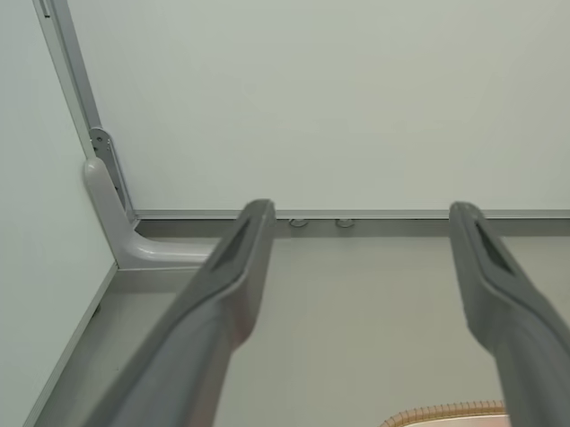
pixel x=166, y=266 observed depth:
69 centimeters
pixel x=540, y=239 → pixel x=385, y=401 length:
46 centimeters
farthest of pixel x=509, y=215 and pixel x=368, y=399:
Pixel x=509, y=215
